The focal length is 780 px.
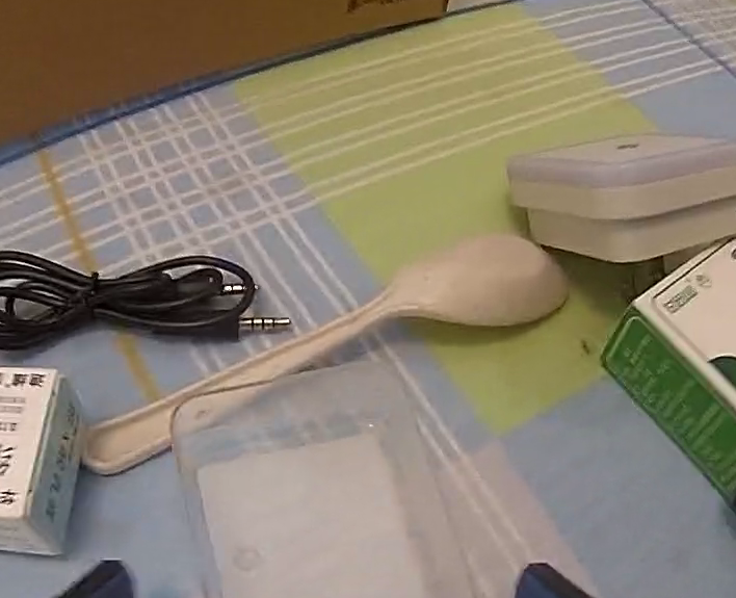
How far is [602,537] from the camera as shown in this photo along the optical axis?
0.191 metres

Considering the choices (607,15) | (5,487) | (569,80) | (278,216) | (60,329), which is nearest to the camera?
(5,487)

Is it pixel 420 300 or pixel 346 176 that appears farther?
pixel 346 176

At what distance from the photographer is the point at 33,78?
24.1cm

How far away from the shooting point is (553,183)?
0.215 meters

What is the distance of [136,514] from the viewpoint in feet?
0.598

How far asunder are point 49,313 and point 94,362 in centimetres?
1.9

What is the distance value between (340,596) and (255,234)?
117 mm

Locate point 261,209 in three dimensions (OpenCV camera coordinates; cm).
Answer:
(-3.4, -2.9, 25.0)

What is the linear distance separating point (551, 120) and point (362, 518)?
17.8 cm

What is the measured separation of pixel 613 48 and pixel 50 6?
0.238m

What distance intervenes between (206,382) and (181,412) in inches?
0.42

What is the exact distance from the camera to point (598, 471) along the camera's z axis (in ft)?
0.663

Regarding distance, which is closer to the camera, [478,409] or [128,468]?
[128,468]

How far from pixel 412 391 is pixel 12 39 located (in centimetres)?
16.8

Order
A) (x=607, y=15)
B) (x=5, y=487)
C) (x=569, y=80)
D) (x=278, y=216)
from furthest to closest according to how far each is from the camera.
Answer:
(x=607, y=15) > (x=569, y=80) > (x=278, y=216) > (x=5, y=487)

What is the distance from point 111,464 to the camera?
0.186 m

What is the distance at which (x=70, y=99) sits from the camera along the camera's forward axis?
0.257 metres

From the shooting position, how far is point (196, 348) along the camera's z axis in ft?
0.707

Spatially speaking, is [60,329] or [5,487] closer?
[5,487]

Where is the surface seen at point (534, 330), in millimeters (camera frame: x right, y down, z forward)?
(50, 9, 229)

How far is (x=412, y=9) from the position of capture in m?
0.309

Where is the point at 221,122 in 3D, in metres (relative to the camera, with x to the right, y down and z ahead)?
(-0.052, -0.065, 0.274)
